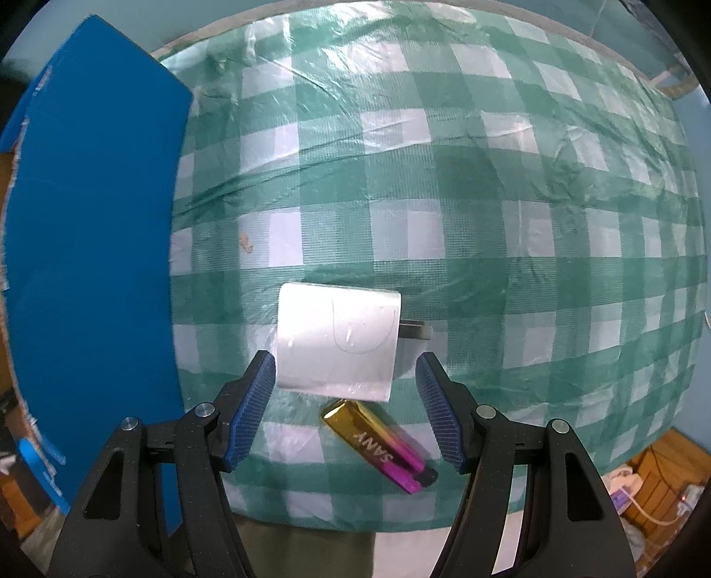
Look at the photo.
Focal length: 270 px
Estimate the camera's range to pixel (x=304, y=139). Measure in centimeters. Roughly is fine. 13
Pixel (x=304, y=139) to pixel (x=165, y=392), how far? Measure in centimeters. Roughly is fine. 17
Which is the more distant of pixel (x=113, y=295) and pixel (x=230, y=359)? pixel (x=230, y=359)
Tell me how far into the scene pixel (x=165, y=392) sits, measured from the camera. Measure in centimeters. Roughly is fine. 13
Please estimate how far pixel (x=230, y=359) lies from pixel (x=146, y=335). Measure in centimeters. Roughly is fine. 5
